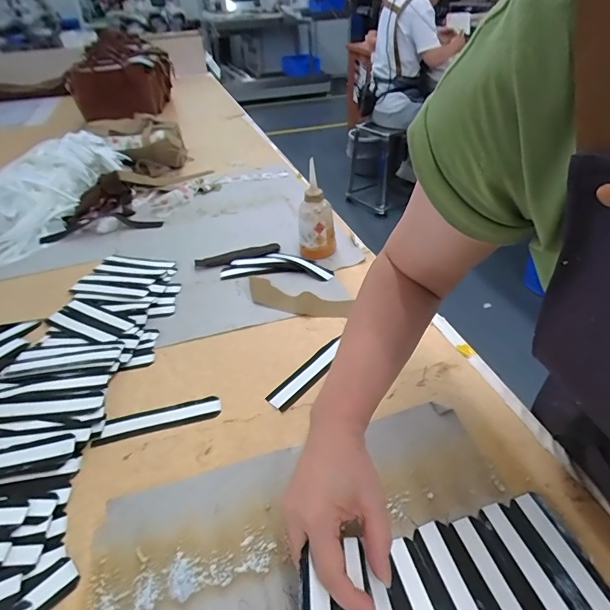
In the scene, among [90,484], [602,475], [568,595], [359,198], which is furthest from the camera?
[359,198]

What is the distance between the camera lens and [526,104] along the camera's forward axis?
0.657 ft

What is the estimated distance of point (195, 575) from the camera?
0.34 m

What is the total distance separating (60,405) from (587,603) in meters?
0.54

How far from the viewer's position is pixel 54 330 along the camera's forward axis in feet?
1.97

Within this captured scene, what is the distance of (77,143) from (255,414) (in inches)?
33.40

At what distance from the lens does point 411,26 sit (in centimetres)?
182.4

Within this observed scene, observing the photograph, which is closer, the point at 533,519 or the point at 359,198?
the point at 533,519

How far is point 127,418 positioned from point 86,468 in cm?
6.2

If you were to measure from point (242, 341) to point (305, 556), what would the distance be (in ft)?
1.04

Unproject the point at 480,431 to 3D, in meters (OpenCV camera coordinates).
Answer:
(0.183, 0.133, 0.430)

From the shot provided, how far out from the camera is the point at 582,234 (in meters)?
0.20

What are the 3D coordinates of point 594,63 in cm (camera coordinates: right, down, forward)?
(12.4, -10.3, 17.6)

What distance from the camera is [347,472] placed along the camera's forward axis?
0.32 metres

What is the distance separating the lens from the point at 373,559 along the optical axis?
31.2 cm

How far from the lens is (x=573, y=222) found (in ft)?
0.65

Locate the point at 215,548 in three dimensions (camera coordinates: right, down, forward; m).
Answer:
(-0.078, 0.213, 0.360)

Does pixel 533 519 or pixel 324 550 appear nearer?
pixel 324 550

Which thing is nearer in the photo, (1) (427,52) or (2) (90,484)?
(2) (90,484)

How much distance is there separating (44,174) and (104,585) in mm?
819

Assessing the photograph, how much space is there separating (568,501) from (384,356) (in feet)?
0.70

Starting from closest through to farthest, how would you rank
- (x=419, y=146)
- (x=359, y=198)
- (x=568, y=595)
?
(x=419, y=146) < (x=568, y=595) < (x=359, y=198)

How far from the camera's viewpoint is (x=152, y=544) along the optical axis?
36.2 centimetres
